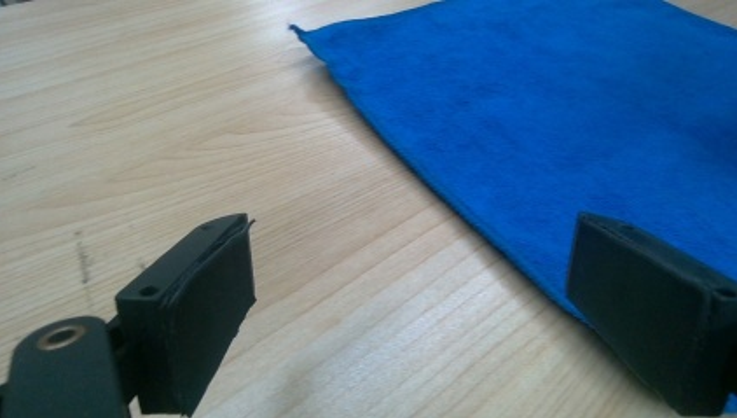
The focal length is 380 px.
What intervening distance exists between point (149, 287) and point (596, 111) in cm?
24.7

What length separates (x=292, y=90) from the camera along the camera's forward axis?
23.6 cm

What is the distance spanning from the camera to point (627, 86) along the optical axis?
0.242m

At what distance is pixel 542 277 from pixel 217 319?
5.08 inches

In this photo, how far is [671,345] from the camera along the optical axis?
0.067 m

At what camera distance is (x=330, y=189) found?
0.611ft

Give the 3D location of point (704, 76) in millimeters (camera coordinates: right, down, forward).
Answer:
(224, -88, 251)

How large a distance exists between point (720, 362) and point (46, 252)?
0.718ft

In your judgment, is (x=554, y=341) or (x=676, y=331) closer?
(x=676, y=331)

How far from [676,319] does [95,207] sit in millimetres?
214

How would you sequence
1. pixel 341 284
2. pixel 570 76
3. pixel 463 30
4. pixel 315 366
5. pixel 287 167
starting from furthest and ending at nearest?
1. pixel 463 30
2. pixel 570 76
3. pixel 287 167
4. pixel 341 284
5. pixel 315 366

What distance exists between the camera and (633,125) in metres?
0.218

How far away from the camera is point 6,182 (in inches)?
7.23

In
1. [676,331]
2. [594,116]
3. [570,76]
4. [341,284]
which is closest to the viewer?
[676,331]

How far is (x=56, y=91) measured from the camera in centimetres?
22.9

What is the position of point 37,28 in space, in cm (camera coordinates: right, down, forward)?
(-23.9, -13.0, 27.4)

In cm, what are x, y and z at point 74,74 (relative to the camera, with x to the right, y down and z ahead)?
(-18.8, -8.6, 24.1)

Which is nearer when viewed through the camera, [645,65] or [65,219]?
[65,219]

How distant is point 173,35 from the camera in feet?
0.895

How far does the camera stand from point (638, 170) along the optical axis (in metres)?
0.196

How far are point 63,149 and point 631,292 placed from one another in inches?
9.90

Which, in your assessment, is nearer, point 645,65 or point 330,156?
point 330,156

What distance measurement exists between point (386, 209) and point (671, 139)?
0.170 m
